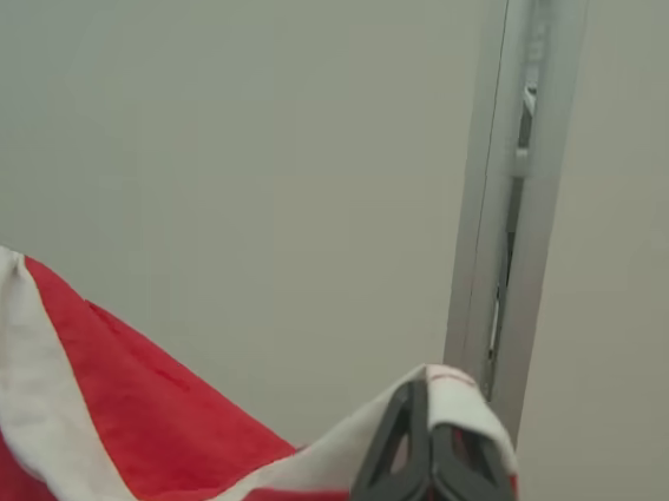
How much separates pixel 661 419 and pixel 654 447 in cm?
2.3

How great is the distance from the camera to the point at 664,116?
1.237 ft

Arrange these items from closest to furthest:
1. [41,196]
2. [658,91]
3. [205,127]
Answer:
[658,91], [205,127], [41,196]

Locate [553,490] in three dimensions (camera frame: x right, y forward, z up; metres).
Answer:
(0.176, 0.438, -0.195)

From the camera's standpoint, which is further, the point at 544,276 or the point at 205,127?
the point at 205,127

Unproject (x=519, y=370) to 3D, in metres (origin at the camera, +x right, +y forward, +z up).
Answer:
(0.149, 0.451, -0.097)

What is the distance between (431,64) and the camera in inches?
18.63

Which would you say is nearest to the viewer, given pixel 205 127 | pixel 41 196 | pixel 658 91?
pixel 658 91

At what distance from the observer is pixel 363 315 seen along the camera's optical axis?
0.525 meters

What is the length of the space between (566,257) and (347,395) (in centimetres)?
24.0

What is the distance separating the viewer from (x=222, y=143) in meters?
0.608

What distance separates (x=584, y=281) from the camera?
0.416m

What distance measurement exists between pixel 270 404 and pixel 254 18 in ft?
1.219

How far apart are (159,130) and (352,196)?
250 mm

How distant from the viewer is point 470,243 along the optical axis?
467 millimetres

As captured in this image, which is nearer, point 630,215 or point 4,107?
point 630,215

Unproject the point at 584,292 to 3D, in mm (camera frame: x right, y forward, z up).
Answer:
(188, 417, -32)

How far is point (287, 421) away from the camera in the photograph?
585 millimetres

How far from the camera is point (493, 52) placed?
0.443m

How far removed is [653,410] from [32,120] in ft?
2.511

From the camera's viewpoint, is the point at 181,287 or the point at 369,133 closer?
the point at 369,133

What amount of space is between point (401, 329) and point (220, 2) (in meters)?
0.358

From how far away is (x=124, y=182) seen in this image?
0.695 m
